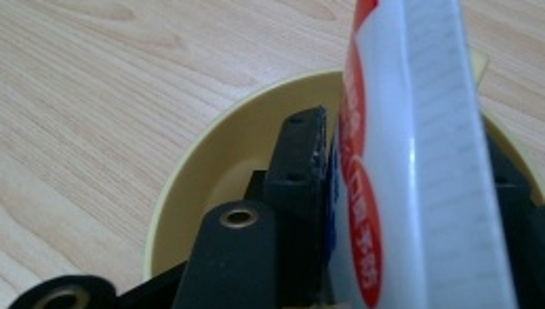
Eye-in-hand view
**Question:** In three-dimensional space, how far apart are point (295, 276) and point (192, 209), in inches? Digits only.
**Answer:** 1.3

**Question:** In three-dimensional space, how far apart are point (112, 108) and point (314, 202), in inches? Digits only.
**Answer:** 7.1

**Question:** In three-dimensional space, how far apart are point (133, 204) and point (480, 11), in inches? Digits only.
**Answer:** 8.0

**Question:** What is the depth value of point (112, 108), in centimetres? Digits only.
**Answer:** 23.8

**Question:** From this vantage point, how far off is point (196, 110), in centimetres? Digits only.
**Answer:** 23.2

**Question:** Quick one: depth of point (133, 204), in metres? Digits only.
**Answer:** 0.215

